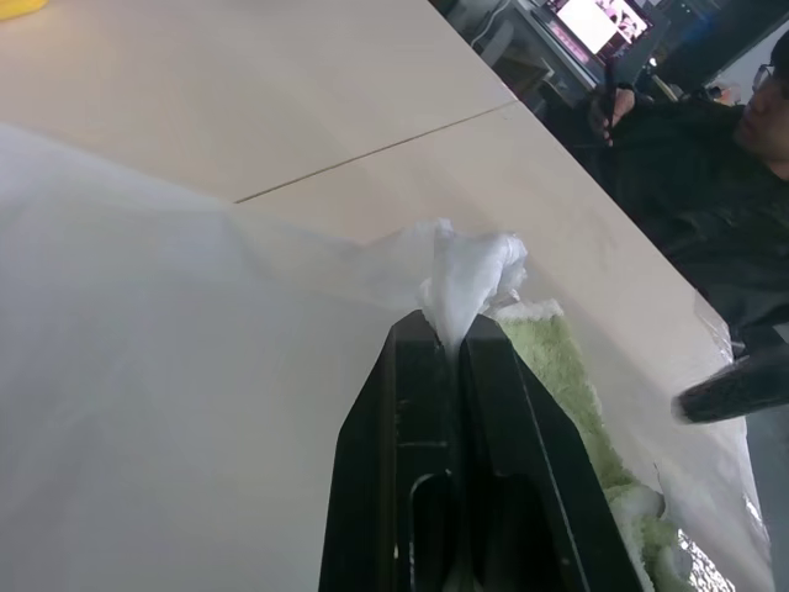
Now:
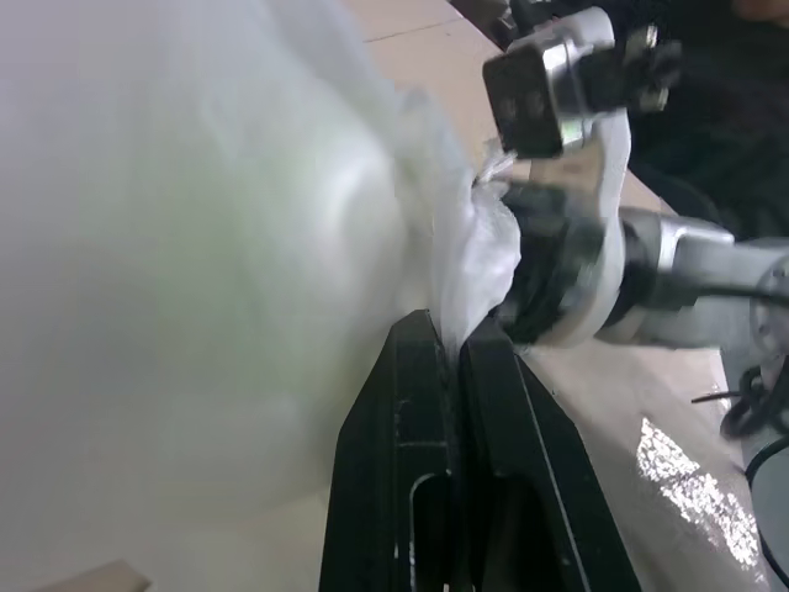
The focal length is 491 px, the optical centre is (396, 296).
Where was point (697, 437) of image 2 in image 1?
[738, 556]
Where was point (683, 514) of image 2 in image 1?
out of view
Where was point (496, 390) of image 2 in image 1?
on the gripper
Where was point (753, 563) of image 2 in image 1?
out of view
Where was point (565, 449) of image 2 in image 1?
on the gripper
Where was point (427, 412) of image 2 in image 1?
on the gripper
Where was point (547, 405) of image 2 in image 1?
on the gripper
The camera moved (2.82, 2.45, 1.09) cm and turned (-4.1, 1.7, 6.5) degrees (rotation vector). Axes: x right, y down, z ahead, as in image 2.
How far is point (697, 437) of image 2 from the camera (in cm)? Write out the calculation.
Same point in image 1: (738, 556)
Lens distortion: small
Corrected for the turn = (738, 556) rotated by (4.1, -1.7, -6.5) degrees = (730, 471)
Shift in y = 471 - 437 = 34 px
Pixels from centre = 471 - 296 = 175 px
Depth = (focal length · move down - pixels from centre · move ahead) / shift = (491 · 2.45 - 175 · 1.09) / 34 = (1202.95 - 190.75) / 34 = 1012.2 / 34 = 29.8 cm
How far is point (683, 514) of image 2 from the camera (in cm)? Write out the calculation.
Same point in image 1: out of view, so can't triangulate
Depth ≈ 24.0 cm
